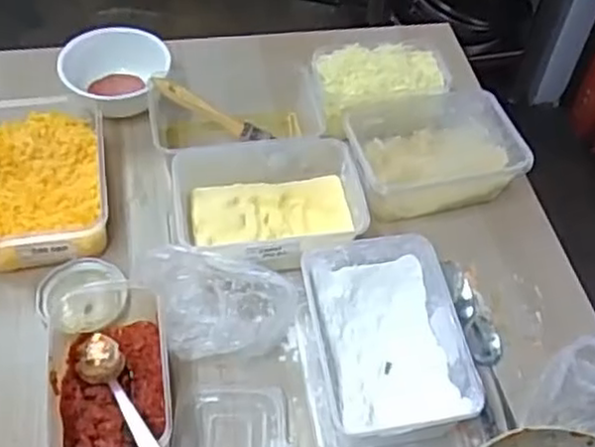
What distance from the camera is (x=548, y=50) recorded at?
1877 mm

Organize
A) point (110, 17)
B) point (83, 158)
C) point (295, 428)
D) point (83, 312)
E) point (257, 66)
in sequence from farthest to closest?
point (110, 17)
point (257, 66)
point (83, 158)
point (83, 312)
point (295, 428)

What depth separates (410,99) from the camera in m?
0.767

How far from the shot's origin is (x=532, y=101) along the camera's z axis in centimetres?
202.0

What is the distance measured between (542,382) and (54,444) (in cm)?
40.6

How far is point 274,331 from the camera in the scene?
1.951 ft

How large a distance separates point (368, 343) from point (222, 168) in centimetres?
23.9

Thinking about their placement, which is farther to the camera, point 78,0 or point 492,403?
point 78,0

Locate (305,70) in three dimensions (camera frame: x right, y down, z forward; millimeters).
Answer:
(10, -172, 786)

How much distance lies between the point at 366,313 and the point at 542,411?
173 mm

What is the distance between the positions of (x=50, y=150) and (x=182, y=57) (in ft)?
0.816

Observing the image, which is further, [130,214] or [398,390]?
[130,214]

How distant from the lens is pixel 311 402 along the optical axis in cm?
60.2

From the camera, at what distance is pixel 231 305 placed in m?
0.604

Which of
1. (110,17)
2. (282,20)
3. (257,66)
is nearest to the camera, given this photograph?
(257,66)

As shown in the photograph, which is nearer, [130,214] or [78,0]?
[130,214]

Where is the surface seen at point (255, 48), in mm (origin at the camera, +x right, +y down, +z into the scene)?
(-54, -224, 902)

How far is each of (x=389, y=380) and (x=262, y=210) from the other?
208 mm

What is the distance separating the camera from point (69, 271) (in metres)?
0.666

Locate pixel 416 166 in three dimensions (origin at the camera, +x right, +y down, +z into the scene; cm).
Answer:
(12.8, -6.1, 74.8)

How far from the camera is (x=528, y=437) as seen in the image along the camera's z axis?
0.561 meters

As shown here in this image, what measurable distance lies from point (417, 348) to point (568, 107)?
63.71 inches

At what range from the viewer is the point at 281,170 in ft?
2.404
